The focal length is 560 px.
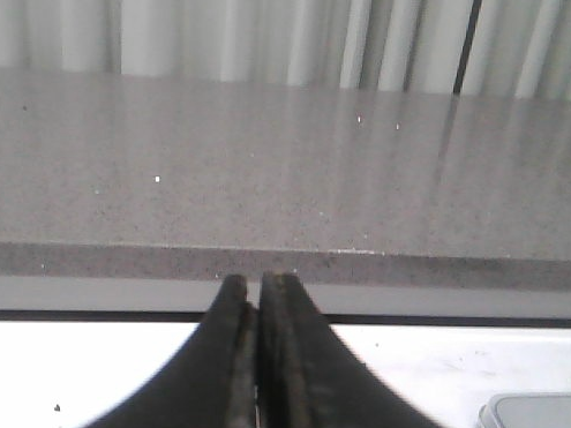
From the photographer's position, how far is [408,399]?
535 millimetres

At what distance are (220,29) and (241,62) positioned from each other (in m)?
0.077

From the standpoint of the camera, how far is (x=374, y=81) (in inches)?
46.80

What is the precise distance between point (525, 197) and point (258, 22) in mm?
637

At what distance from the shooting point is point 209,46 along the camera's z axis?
1.120 m

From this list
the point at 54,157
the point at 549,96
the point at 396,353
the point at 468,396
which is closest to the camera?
the point at 468,396

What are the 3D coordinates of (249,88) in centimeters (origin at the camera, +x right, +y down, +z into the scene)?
(-7.1, -24.8, 110.4)

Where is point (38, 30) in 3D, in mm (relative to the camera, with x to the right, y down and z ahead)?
(-484, -359, 1083)

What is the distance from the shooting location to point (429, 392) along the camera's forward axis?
544mm

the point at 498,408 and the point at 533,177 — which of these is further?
the point at 533,177

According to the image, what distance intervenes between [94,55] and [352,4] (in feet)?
1.706

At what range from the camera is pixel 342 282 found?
589mm

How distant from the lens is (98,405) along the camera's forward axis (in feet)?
1.627

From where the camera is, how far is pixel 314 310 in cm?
10.2

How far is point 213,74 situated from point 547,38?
0.676 meters

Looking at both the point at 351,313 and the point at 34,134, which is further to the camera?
the point at 34,134

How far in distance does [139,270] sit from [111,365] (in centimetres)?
9.1

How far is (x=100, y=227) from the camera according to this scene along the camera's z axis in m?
0.569

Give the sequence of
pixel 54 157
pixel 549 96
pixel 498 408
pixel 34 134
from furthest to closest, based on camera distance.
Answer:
pixel 549 96 → pixel 34 134 → pixel 54 157 → pixel 498 408

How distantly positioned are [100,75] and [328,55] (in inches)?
18.09

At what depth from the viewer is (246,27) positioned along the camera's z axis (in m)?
1.095

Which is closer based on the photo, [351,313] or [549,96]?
[351,313]

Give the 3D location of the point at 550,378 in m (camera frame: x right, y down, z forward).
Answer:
(0.258, 0.160, 0.576)
